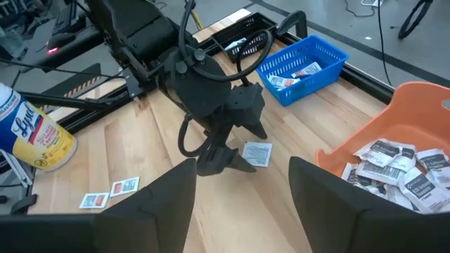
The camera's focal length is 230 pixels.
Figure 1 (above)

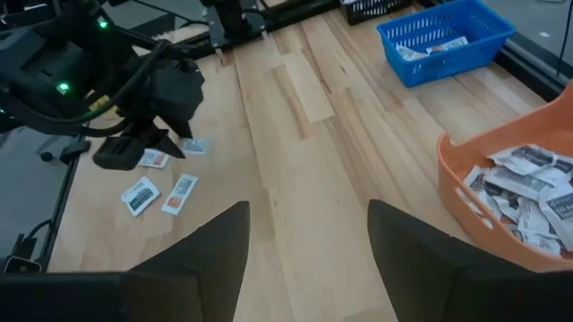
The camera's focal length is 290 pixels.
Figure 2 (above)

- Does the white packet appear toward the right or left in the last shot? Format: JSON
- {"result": "left"}
